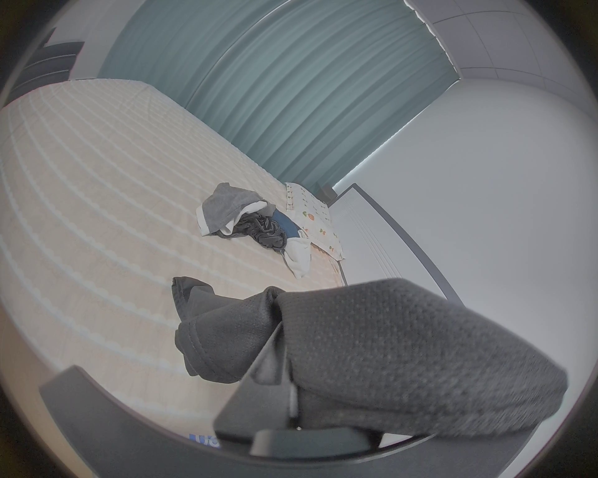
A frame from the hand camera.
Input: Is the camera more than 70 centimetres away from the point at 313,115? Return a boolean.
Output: true
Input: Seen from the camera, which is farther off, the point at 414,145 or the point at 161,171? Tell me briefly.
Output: The point at 414,145.
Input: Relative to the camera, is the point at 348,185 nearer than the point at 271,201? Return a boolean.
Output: false
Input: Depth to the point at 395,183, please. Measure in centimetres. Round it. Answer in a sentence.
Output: It's about 103 centimetres away.
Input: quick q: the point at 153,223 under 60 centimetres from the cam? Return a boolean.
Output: true
